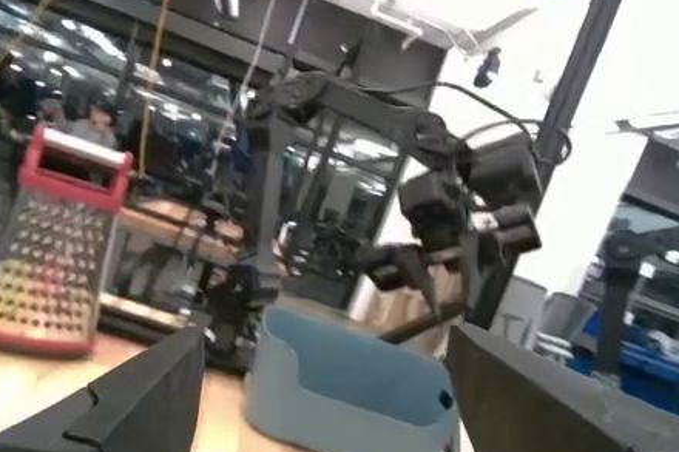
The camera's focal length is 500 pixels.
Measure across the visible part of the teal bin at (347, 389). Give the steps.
Real size ≈ 25.4 cm
Edges: (252, 363), (455, 427)
Size in pixels = √((455 − 252)² + (427 − 363)²) = 213 px
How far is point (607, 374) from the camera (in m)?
0.80
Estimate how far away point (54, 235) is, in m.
0.58
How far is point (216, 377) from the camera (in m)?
0.72
